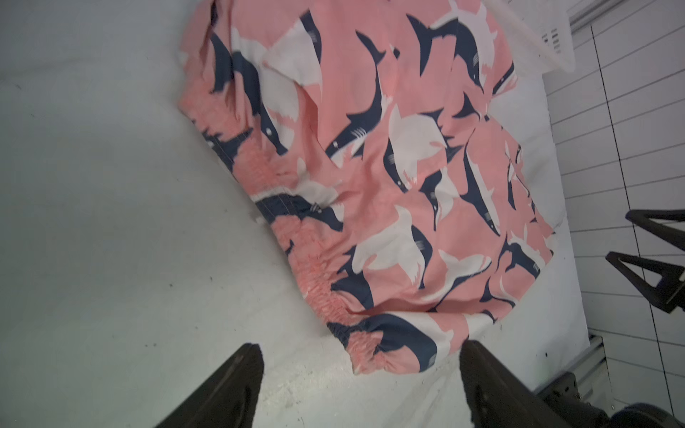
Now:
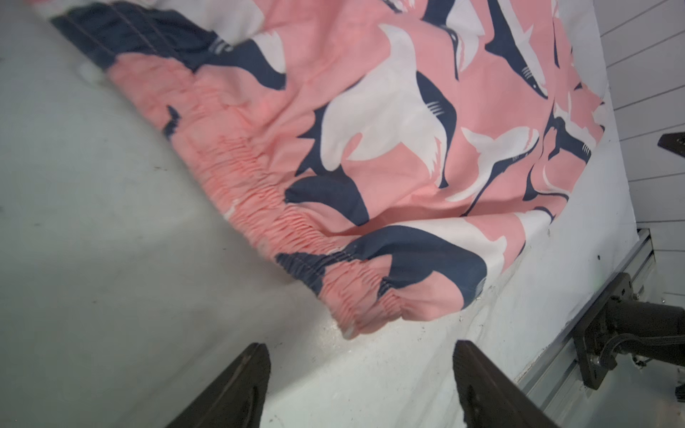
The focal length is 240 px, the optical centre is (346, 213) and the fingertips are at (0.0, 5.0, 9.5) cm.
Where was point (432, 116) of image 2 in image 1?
[417, 250]
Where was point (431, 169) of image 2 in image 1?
[413, 281]
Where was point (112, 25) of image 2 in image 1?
[277, 204]
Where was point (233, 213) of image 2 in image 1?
[307, 295]
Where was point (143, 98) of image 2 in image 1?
[281, 236]
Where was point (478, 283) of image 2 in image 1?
[430, 357]
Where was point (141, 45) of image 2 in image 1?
[285, 211]
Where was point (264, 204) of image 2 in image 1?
[321, 291]
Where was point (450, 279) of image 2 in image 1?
[413, 352]
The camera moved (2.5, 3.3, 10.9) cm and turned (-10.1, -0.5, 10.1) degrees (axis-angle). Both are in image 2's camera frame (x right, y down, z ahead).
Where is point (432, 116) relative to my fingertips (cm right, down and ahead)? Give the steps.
Match in image 1: (417, 250)
Lens distortion: small, but non-square pixels can throw off triangulation
Depth by eye: about 15.9 cm
Right of the camera: about 5.7 cm
Down from the camera: about -6.0 cm
From the fingertips = (right, down, depth) - fingertips = (5.7, -6.0, 15.9) - (0.0, 5.0, 9.5) = (5.7, -11.0, 6.4) cm
Between the fingers? no
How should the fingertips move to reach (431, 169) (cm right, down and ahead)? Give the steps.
Match in image 1: (413, 281)
Lens distortion: small, but non-square pixels can throw off triangulation
Depth by eye: about 15.4 cm
Right of the camera: about 5.4 cm
Down from the camera: about -2.6 cm
From the fingertips = (right, down, depth) - fingertips = (5.4, -2.6, 15.4) - (0.0, 5.0, 9.5) = (5.4, -7.6, 5.9) cm
Between the fingers? no
